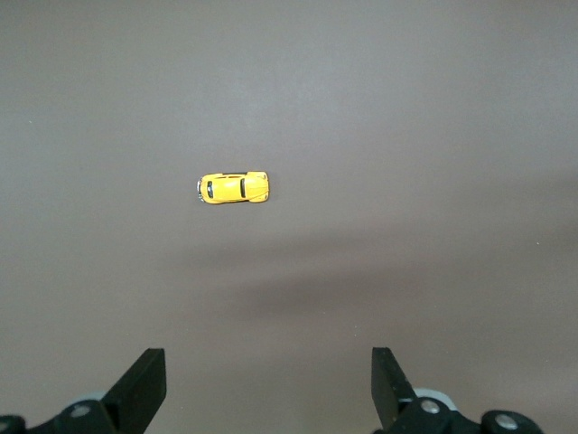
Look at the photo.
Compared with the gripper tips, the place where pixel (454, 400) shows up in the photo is lower.
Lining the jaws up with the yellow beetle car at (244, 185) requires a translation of 6.3 centimetres to the left and 8.3 centimetres up.
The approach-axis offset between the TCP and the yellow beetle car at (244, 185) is 38.1 centimetres.
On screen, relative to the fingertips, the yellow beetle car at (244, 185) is higher.
